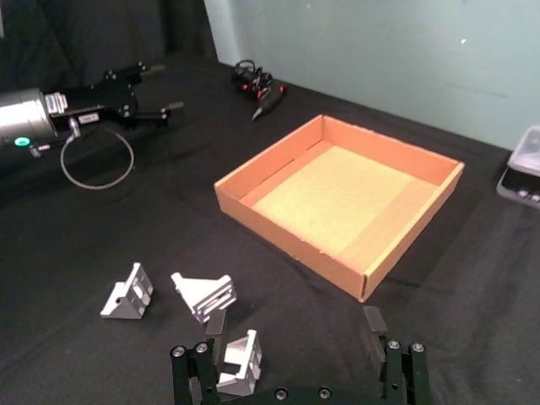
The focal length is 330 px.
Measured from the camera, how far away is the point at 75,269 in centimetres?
35.4

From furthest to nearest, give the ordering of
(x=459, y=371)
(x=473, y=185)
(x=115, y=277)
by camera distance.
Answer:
(x=473, y=185)
(x=115, y=277)
(x=459, y=371)

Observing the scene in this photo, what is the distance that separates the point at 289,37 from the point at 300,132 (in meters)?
0.633

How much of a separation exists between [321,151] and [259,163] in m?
0.109

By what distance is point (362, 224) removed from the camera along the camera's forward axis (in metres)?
0.364

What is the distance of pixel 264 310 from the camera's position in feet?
0.984

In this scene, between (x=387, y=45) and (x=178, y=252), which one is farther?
(x=387, y=45)

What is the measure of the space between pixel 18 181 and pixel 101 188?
17.2cm

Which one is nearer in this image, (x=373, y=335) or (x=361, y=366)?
(x=373, y=335)

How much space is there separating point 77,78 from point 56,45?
0.083 meters

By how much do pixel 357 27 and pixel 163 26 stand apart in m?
0.517

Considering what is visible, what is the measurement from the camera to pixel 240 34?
3.611ft

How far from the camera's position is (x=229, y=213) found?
0.393 metres

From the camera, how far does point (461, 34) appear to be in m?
0.645

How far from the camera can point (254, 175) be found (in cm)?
41.8

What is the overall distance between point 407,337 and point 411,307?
0.029m

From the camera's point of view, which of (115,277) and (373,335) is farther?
(115,277)

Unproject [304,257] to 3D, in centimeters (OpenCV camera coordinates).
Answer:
(3.4, 5.3, 32.5)

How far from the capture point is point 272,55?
1046mm

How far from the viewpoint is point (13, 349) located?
292mm

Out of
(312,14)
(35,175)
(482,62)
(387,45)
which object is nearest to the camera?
(35,175)

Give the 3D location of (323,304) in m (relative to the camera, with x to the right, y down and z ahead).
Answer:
(0.049, 0.091, 0.299)

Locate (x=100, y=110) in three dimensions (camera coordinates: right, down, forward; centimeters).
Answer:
(-19.8, -10.9, 38.7)
